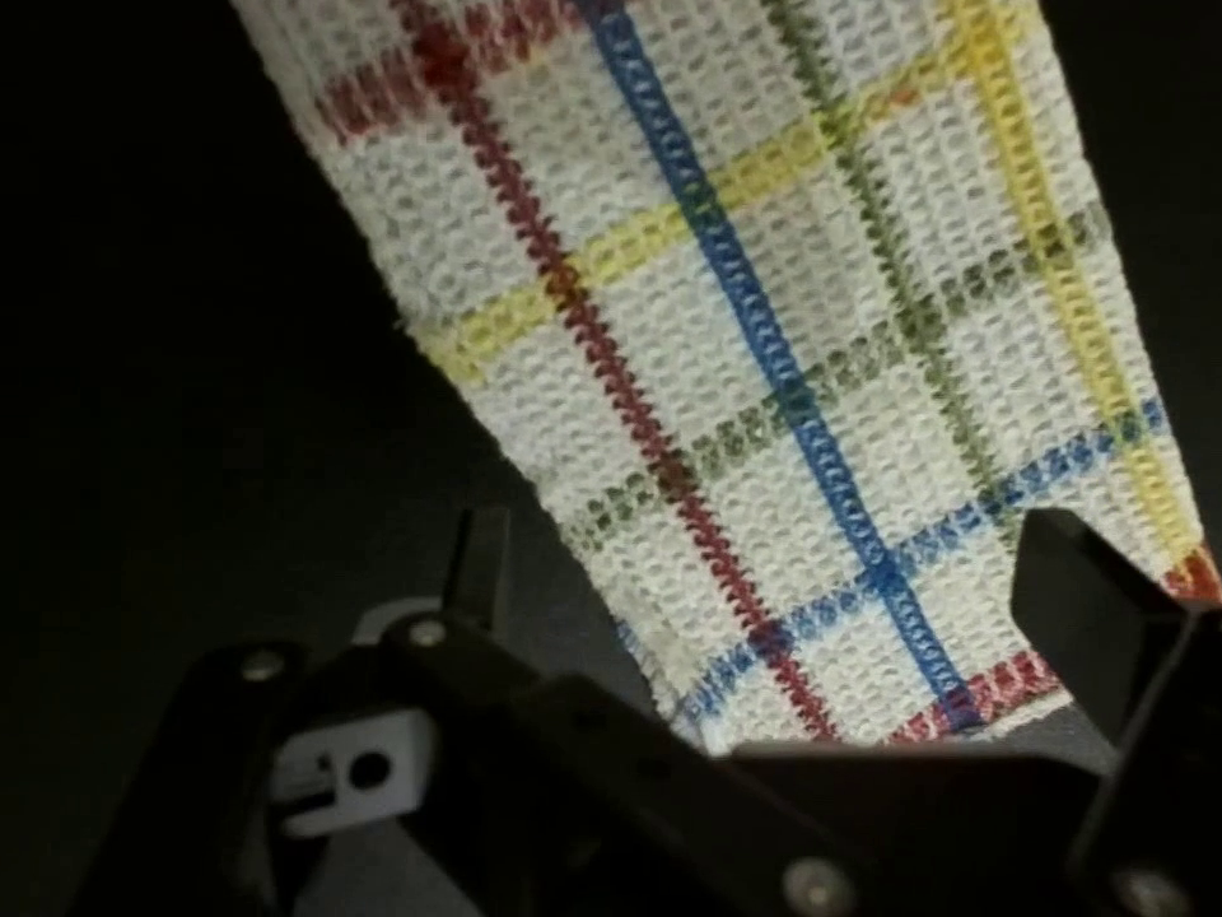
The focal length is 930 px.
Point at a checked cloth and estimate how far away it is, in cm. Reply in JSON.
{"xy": [727, 212], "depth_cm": 17.4}
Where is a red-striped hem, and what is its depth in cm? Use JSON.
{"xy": [444, 55], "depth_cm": 15.8}
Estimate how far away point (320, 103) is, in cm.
15.8
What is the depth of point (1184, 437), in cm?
20.8
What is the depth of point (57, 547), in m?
0.171
